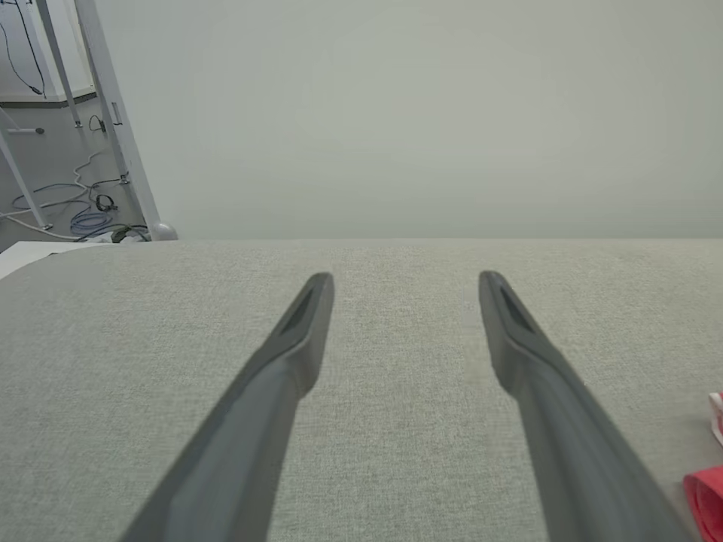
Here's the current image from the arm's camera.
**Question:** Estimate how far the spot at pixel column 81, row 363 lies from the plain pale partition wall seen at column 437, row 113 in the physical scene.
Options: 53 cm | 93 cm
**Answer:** 53 cm

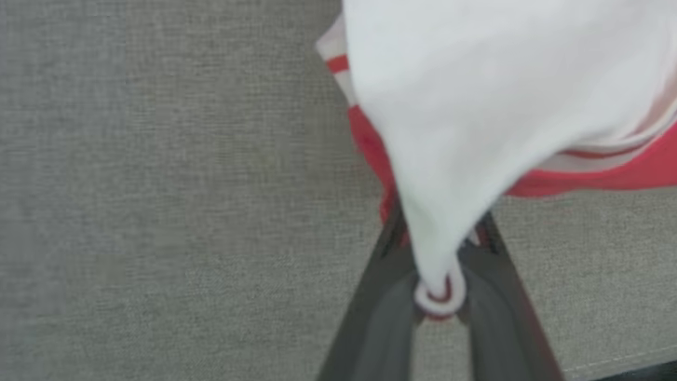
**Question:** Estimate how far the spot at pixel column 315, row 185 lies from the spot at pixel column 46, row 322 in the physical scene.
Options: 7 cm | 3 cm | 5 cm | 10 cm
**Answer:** 10 cm

